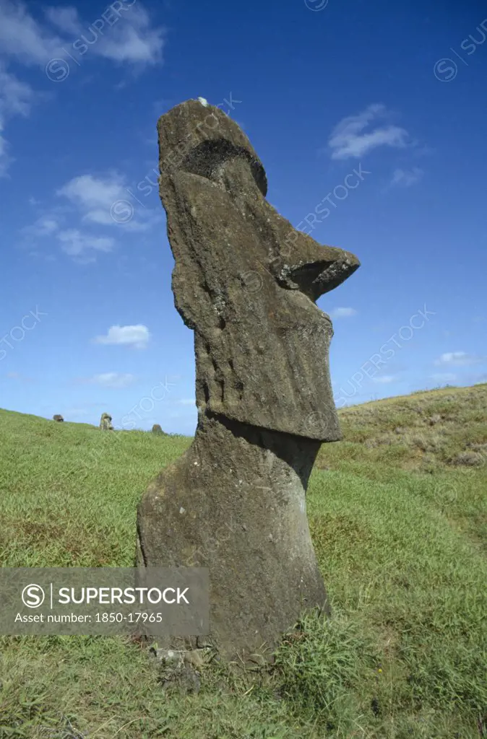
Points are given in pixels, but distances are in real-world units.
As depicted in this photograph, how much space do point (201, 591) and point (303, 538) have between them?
1.01 meters

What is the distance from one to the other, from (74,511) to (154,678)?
10.5 ft

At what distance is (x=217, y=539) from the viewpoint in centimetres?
467

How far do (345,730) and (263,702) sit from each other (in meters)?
0.64

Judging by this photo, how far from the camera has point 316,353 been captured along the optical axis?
4777 mm

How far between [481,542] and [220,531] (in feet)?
21.0

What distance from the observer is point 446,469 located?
50.2 ft

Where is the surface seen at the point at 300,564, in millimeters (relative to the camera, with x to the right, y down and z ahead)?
(510, 1737, 4750)

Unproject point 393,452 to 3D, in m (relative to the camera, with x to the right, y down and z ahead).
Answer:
(4.84, 2.67, 17.27)

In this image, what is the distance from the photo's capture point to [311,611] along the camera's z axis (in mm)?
4680

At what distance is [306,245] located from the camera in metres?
5.01

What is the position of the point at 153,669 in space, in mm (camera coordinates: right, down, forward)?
(-749, 2501, 4453)

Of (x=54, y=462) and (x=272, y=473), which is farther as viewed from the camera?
(x=54, y=462)

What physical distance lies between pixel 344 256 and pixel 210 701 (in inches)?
154

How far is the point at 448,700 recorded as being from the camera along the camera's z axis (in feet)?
14.2

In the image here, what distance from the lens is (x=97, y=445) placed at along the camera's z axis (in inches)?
582

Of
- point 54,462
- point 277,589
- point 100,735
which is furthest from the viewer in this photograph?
point 54,462

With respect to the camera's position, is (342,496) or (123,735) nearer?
(123,735)

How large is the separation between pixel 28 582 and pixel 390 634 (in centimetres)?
349

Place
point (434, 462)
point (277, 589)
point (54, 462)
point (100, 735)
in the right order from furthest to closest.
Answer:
point (434, 462) → point (54, 462) → point (277, 589) → point (100, 735)

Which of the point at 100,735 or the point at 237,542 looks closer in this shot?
the point at 100,735

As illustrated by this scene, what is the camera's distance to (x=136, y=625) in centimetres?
488

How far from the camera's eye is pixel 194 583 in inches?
185
